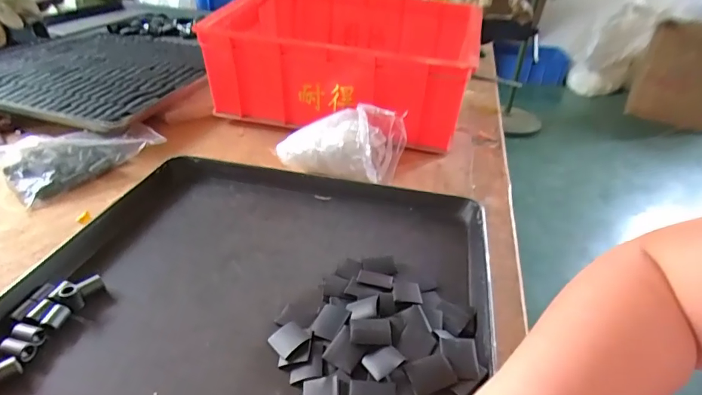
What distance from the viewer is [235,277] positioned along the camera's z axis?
1.401ft

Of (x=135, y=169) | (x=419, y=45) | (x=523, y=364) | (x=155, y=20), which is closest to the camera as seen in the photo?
(x=523, y=364)

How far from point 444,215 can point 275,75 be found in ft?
1.056

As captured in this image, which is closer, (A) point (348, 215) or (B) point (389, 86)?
(A) point (348, 215)

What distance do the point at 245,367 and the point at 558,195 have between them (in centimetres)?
208.3

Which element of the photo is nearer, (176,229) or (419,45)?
(176,229)

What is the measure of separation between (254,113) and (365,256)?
1.150 feet

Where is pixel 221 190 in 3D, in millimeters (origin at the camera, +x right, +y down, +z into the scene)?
(-158, -9, 548)

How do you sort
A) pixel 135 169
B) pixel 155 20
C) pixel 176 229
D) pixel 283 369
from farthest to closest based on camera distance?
pixel 155 20
pixel 135 169
pixel 176 229
pixel 283 369

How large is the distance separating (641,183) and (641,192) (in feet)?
0.251

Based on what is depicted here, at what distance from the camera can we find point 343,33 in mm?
880

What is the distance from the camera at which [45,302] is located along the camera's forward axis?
1.218 ft

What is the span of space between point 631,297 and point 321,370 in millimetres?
214

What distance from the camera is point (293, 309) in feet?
1.284

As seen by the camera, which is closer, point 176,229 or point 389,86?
point 176,229

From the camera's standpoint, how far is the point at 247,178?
56.0 centimetres

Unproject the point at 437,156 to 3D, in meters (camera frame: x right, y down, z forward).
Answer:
(0.126, -0.060, 0.656)

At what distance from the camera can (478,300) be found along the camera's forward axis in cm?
40.2

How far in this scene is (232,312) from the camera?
38.9cm

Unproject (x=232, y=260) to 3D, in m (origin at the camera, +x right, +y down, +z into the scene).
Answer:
(-0.118, 0.062, 0.445)

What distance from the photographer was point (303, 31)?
891 millimetres

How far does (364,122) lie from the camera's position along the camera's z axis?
51.9cm

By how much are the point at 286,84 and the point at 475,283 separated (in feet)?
1.316
